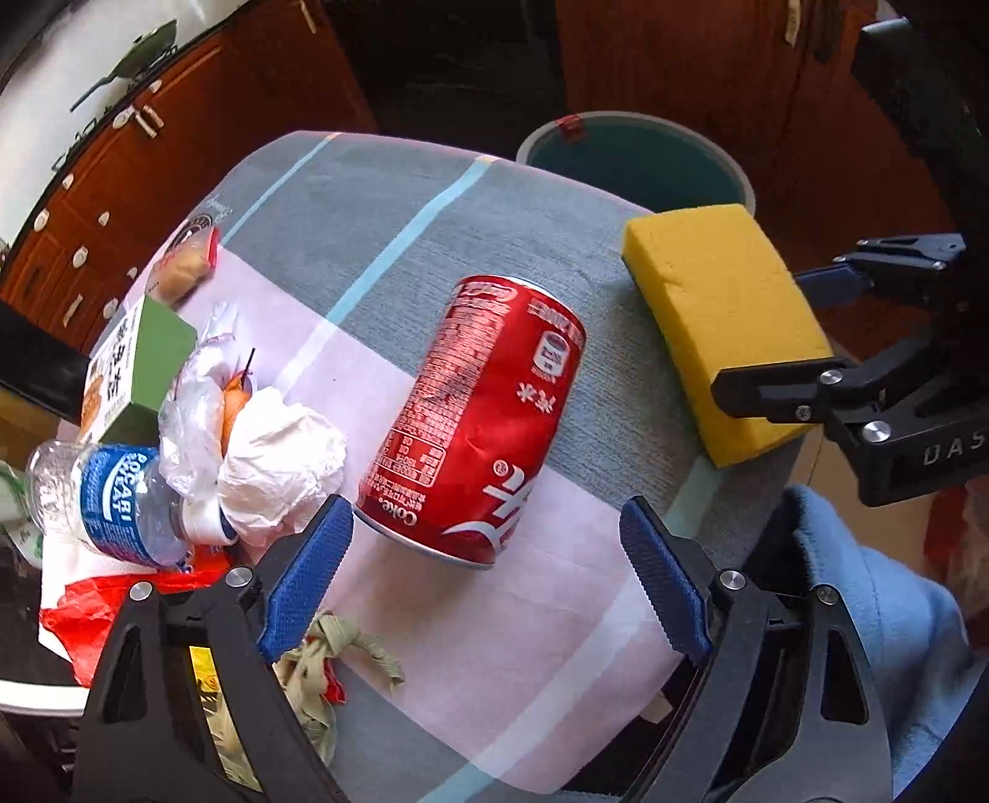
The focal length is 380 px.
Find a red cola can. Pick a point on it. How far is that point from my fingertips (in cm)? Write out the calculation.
Where the fingertips would meet: pixel (482, 500), depth: about 13.1 cm
Red cola can: pixel (479, 420), depth: about 11.3 cm
Ahead = object depth - fingertip depth = 11.3 - 13.1 = -1.8 cm
Right of the fingertips: about -0.1 cm
Down from the fingertips: about -2.9 cm
Straight-line distance = sqrt(ahead^2 + right^2 + down^2) = sqrt((-1.8)^2 + (-0.1)^2 + (-2.9)^2) = 3.4 cm
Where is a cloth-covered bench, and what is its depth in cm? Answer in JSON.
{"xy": [494, 210], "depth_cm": 21.4}
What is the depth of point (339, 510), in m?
0.104
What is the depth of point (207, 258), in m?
0.257
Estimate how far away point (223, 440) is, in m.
0.142
